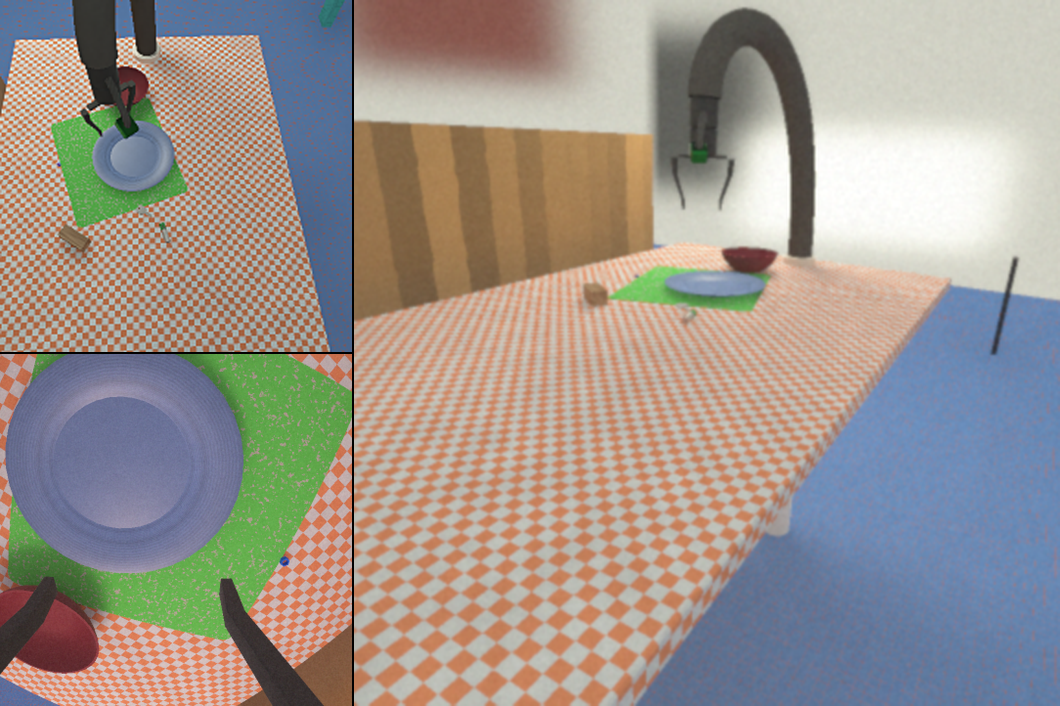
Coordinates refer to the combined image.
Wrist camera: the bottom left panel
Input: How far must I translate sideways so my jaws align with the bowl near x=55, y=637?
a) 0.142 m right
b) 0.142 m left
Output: b) 0.142 m left
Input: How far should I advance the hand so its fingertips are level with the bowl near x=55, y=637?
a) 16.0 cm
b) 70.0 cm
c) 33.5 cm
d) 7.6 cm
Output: a) 16.0 cm
